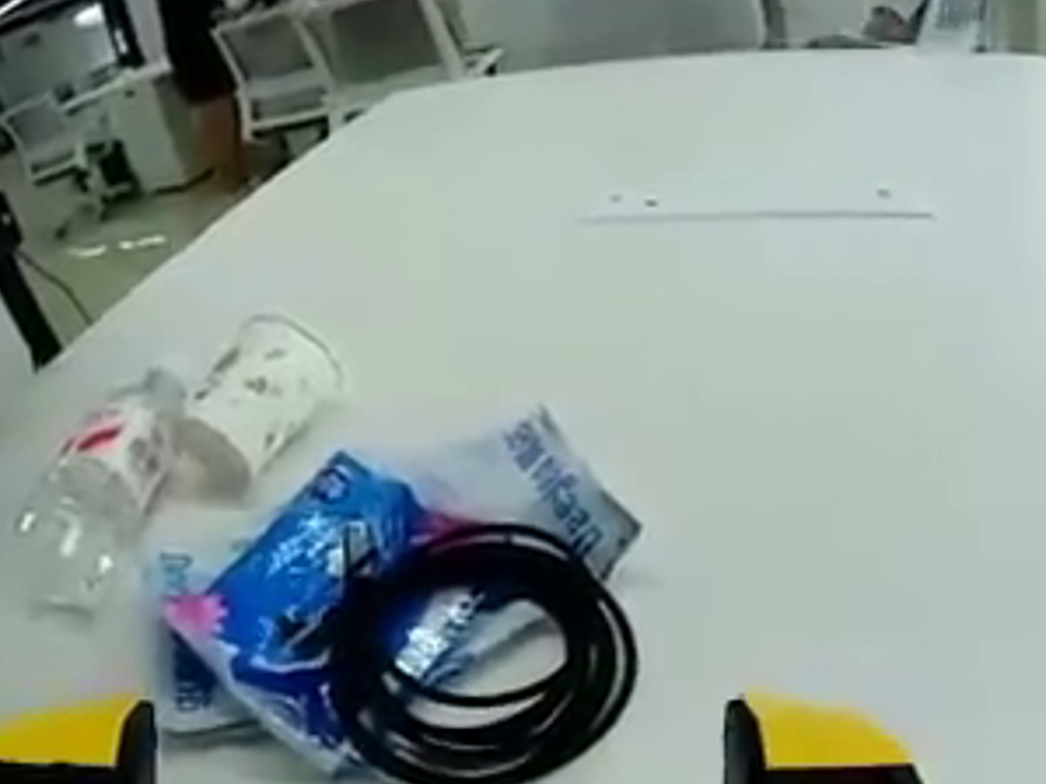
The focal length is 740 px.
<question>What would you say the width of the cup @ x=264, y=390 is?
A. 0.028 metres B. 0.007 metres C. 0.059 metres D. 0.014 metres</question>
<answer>C. 0.059 metres</answer>
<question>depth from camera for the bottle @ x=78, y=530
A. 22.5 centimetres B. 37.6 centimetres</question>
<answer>B. 37.6 centimetres</answer>
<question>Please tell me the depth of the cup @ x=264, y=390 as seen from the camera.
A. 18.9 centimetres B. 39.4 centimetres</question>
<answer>B. 39.4 centimetres</answer>
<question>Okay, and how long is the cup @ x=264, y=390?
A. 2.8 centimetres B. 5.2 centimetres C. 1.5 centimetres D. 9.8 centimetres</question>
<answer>D. 9.8 centimetres</answer>
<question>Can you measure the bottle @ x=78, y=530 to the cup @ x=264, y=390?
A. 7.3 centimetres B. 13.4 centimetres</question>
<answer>B. 13.4 centimetres</answer>
